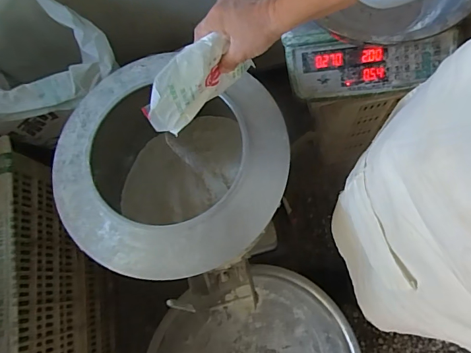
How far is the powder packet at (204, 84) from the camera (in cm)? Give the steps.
Edge pixels: (145, 116), (227, 41)
Physical size ≈ 14.0 cm
Size in the image = √((227 − 145)² + (116 − 41)²) = 111 px
Focal length ≈ 390 px
Depth = focal length × physical size ÷ size in the image = 390 × 14.0 ÷ 111 = 49.2 cm
